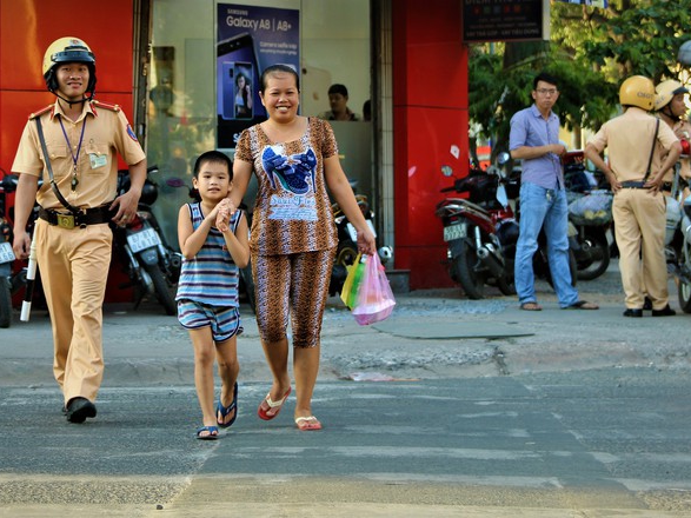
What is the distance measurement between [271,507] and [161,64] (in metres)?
8.14

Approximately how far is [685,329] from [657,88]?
2627mm

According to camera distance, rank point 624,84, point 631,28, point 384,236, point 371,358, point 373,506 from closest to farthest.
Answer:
point 373,506
point 371,358
point 624,84
point 384,236
point 631,28

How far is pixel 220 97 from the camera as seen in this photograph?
12830 mm

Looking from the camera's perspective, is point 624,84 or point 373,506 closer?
point 373,506

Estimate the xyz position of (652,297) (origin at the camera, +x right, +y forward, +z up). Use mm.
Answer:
(2510, 11161, -313)

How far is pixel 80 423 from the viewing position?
698 cm

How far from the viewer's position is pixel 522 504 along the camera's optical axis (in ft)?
17.0

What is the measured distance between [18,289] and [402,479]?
602 centimetres

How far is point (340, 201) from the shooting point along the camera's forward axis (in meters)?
6.66

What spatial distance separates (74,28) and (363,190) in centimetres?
333

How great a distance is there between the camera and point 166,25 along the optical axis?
495 inches

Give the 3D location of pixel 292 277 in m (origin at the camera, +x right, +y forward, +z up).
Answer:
(-0.26, 6.58, -0.09)

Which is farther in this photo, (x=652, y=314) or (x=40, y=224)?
(x=652, y=314)

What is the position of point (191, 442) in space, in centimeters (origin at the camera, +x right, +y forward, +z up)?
(-73, 643, -86)

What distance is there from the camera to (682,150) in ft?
36.4

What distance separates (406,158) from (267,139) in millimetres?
6927

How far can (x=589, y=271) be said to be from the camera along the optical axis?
599 inches

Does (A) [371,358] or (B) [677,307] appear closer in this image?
(A) [371,358]

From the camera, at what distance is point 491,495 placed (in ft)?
17.5

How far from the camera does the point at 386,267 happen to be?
526 inches

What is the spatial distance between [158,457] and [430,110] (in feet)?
26.6

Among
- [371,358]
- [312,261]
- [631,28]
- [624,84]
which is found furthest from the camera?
[631,28]
